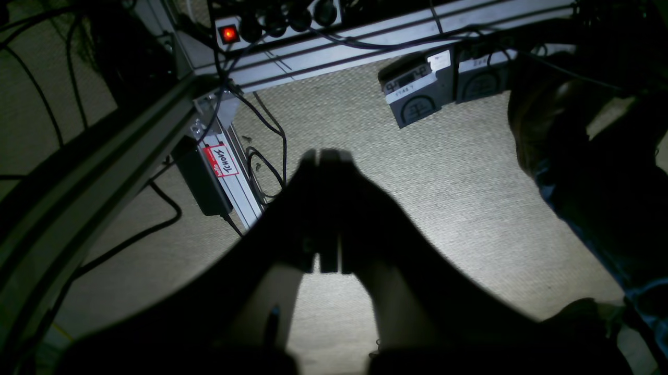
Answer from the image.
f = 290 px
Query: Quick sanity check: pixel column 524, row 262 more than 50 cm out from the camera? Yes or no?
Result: Yes.
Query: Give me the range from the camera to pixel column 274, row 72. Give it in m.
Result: Around 0.49 m.
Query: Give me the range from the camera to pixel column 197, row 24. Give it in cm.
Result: Around 46 cm.
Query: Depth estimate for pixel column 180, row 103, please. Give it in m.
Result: Around 0.42 m.
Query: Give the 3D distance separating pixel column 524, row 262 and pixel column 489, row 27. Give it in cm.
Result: Around 77 cm.
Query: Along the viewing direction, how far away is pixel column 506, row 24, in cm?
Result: Around 46 cm.
